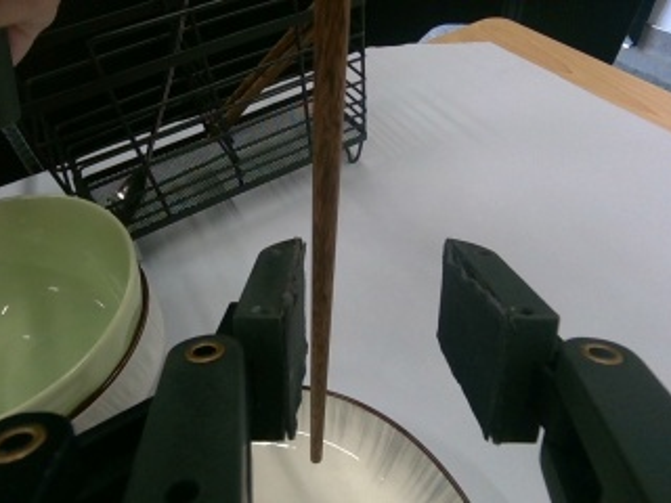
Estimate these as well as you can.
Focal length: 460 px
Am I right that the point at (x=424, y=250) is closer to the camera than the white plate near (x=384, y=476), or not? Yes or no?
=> No.
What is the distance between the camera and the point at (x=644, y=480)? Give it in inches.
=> 1.8 inches.
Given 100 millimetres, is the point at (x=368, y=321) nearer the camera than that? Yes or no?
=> No.
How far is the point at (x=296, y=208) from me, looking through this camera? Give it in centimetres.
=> 33.8 centimetres.
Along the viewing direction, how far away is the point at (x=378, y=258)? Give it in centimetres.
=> 29.9 centimetres.
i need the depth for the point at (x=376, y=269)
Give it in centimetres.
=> 29.4 centimetres.
